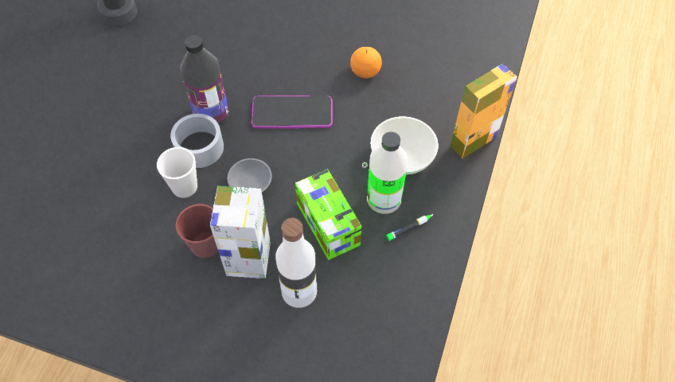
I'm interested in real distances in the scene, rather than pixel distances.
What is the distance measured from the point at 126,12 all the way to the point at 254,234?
0.691 meters

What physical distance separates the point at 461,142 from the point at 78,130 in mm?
737

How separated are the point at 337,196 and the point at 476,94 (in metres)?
0.292

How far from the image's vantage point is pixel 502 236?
7.207 feet

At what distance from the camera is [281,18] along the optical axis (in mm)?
1507

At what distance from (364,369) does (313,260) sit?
0.205 m

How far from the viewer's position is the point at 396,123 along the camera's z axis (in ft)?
4.350

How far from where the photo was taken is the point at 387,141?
1.111 m

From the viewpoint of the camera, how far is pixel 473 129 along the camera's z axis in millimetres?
1244

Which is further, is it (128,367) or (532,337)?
(532,337)

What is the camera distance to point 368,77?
1.402 m

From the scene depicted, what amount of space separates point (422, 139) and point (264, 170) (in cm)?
30.5

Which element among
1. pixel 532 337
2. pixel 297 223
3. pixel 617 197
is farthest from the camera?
pixel 617 197

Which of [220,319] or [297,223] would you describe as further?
[220,319]

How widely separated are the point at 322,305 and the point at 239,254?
169 mm

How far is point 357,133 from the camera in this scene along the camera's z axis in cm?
135.0

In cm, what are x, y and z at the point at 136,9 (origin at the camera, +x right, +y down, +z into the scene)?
(-43.6, -39.4, 150.7)

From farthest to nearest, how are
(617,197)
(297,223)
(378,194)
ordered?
(617,197), (378,194), (297,223)

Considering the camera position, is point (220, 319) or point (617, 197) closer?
point (220, 319)

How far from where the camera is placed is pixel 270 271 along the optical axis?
3.933ft

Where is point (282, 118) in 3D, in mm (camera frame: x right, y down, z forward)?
(-106, -141, 1357)

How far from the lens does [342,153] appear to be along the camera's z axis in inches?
52.21

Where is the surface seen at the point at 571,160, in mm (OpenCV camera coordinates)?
(789, -103, 2346)
